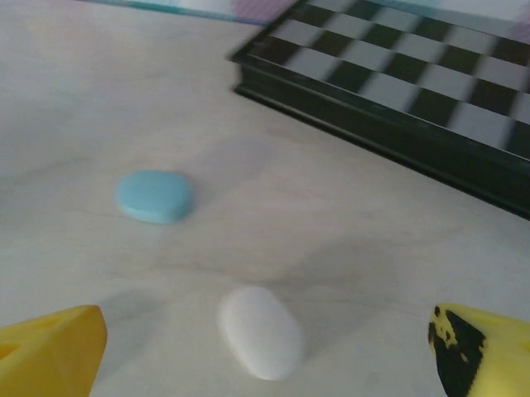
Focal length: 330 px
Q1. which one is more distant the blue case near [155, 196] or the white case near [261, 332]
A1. blue case

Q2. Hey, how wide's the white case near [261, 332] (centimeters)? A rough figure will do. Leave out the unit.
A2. 4

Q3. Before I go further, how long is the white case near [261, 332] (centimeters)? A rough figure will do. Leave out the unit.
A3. 6

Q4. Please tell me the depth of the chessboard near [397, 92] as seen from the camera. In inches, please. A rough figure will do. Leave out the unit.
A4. 12

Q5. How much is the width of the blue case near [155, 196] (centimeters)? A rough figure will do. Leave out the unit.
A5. 4

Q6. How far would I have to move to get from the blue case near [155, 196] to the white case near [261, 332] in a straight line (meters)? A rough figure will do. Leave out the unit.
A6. 0.13

